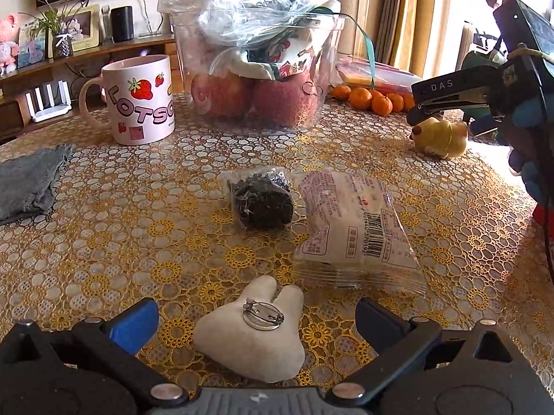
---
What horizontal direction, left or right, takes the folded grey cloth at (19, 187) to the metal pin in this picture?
right

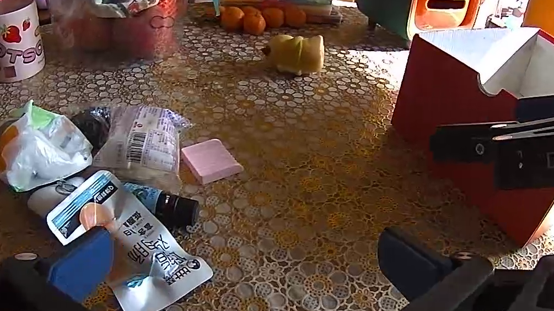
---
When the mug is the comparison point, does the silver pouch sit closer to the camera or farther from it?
closer

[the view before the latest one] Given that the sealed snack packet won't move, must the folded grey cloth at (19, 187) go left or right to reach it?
right

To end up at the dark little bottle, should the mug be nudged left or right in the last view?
right

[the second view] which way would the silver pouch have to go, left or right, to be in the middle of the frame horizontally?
right

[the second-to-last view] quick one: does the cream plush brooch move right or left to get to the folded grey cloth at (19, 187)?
left

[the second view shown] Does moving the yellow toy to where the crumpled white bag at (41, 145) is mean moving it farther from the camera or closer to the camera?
closer

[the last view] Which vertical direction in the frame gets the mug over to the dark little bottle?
down

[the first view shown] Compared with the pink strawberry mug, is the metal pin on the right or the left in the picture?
right

